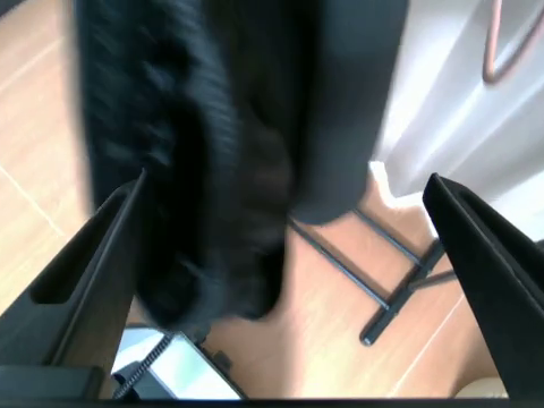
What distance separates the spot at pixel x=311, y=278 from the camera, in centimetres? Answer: roughly 110.9 cm
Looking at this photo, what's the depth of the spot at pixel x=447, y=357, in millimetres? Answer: roughly 1033 mm
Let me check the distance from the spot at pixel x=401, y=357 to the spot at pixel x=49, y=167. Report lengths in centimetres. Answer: roughly 125.4 cm
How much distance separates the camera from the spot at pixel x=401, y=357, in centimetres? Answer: roughly 103.4 cm
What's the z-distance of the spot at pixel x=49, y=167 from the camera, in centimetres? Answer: roughly 121.3 cm
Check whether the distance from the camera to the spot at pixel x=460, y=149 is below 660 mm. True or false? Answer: false
